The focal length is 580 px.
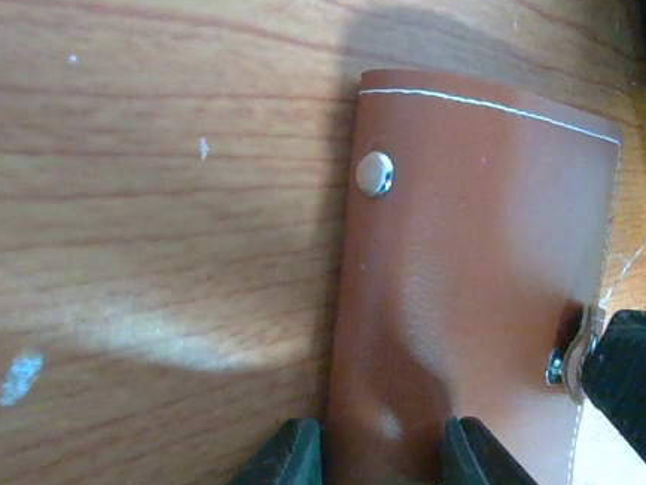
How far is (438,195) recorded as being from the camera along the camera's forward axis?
8.4 cm

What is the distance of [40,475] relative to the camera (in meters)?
0.07

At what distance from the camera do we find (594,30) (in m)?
0.14

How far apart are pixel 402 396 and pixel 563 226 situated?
0.146ft

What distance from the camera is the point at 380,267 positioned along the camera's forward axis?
84 millimetres

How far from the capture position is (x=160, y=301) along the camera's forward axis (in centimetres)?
7.4

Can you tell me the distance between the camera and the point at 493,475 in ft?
0.23

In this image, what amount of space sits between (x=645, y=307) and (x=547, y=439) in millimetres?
115

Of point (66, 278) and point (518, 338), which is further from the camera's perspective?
point (518, 338)

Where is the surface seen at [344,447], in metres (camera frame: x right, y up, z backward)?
(0.003, -0.031, -0.087)

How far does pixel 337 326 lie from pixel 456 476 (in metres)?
0.03

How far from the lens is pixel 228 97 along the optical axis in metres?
0.08

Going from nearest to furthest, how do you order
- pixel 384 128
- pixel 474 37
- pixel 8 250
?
1. pixel 8 250
2. pixel 384 128
3. pixel 474 37

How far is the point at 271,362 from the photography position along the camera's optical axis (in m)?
0.09

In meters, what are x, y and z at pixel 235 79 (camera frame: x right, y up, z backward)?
(-0.011, 0.021, -0.076)

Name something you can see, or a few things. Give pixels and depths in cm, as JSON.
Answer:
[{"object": "silver stud", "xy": [374, 173], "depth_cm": 8.2}]

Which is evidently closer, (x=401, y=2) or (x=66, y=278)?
(x=66, y=278)
